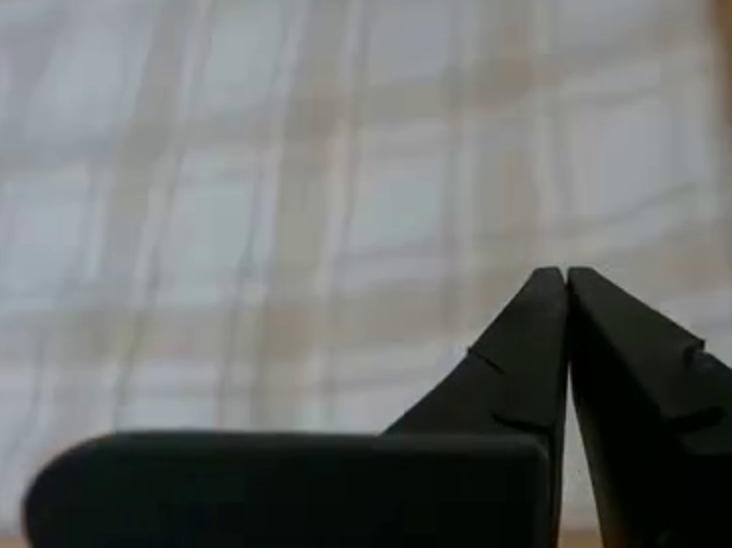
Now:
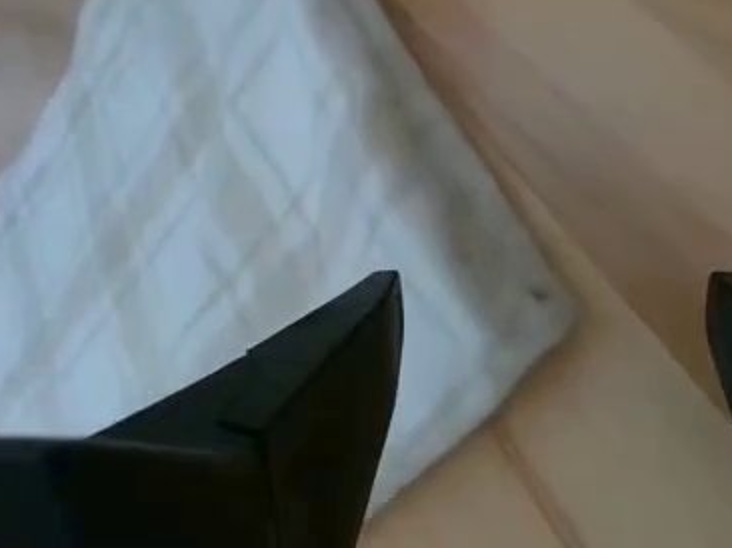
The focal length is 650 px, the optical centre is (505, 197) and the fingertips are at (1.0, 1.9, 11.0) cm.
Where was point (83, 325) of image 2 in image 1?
[226, 157]
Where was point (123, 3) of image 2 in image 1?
out of view
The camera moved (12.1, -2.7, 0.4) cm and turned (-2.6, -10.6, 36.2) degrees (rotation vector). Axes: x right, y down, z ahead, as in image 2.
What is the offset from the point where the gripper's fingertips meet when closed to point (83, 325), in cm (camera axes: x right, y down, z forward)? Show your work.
Same point in image 1: (226, 157)
Lens distortion: small
Without the rotation = (226, 157) rotated by (2.6, 10.6, -36.2) degrees = (372, 259)
Disparity in x = 372 - 83 = 289 px
Pixels from centre = 372 - 505 = -133 px
Depth = (focal length * move right - pixels from centre * move ahead) / disparity = (650 * 12.1 - (-133) * 0.4) / 289 = (7865 - (-53.2)) / 289 = 7918.2 / 289 = 27.4 cm
Right of the camera ≈ -18.0 cm
Down from the camera ≈ 5.5 cm
Offset = (right, down, depth) - fingertips = (-18.0, 5.5, 27.4) - (1.0, 1.9, 11.0) = (-19.0, 3.6, 16.4) cm
Between the fingers? no
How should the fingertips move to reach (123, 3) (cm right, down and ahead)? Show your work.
Same point in image 1: out of view, so can't triangulate
Depth by eye ≈ 28.0 cm
Right of the camera ≈ -16.7 cm
Down from the camera ≈ -8.5 cm
Offset = (right, down, depth) - fingertips = (-16.7, -8.5, 28.0) - (1.0, 1.9, 11.0) = (-17.7, -10.4, 17.0) cm
Between the fingers? no
